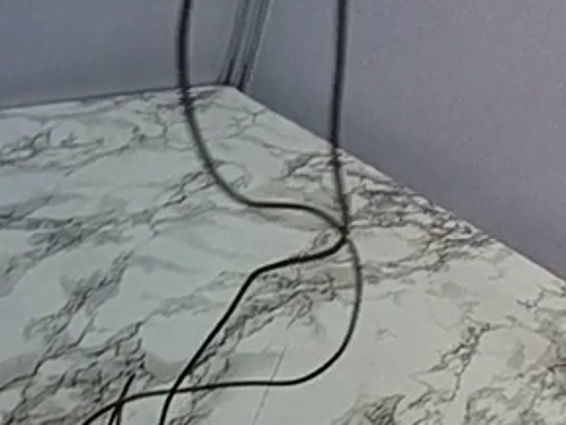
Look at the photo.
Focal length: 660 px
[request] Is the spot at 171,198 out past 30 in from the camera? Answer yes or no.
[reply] no
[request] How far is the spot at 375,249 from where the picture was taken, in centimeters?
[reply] 60 cm
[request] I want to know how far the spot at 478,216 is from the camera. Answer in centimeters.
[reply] 75 cm
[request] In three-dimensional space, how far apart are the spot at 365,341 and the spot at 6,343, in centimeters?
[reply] 25 cm
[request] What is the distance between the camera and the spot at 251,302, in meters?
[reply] 0.48 m
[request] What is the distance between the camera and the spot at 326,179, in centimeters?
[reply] 71 cm
